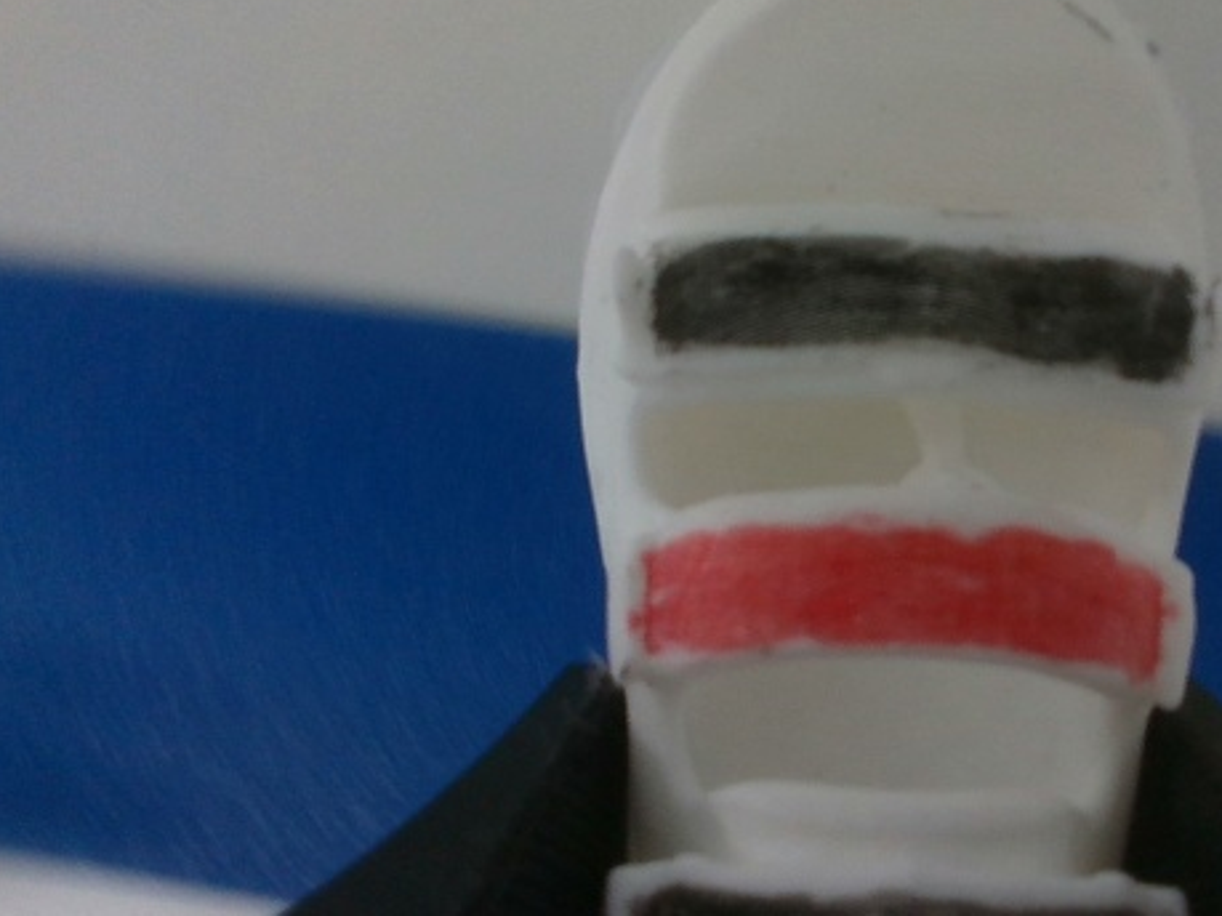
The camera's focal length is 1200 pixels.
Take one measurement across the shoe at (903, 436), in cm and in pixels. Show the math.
True size ≈ 7.7 cm
Endpoints: (584, 436), (1196, 436)
Size in the image = 1196 − 584 = 612 px
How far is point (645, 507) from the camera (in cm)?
9.2
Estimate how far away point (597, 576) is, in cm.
16.6
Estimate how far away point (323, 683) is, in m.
0.17
